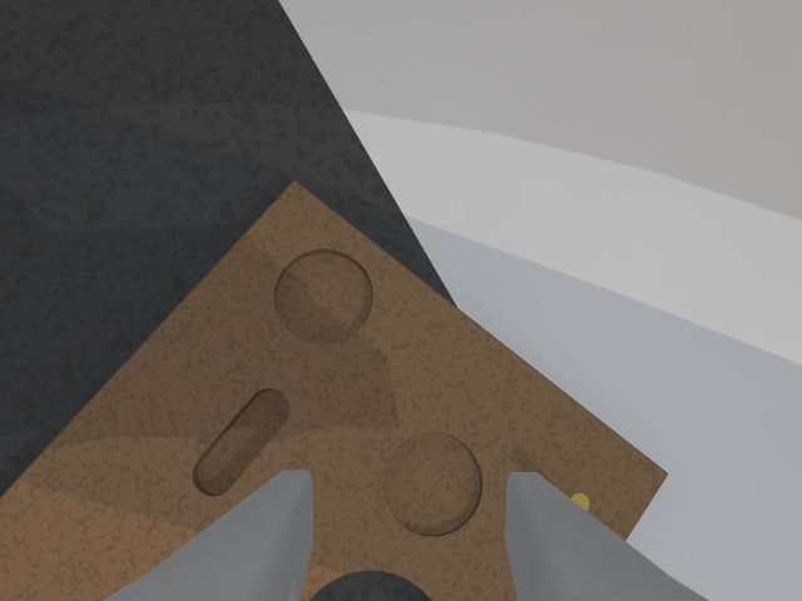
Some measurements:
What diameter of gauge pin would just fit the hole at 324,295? approximately 2.7 cm
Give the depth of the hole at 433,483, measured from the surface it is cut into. approximately 0.3 cm
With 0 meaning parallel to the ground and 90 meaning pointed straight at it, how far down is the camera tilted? approximately 76°
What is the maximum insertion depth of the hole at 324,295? approximately 0.4 cm
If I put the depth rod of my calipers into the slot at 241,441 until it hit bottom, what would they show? approximately 0.7 cm
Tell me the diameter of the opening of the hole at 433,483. approximately 2.7 cm
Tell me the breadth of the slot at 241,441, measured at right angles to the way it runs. approximately 1.1 cm
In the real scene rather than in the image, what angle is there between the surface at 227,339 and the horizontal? approximately 0°
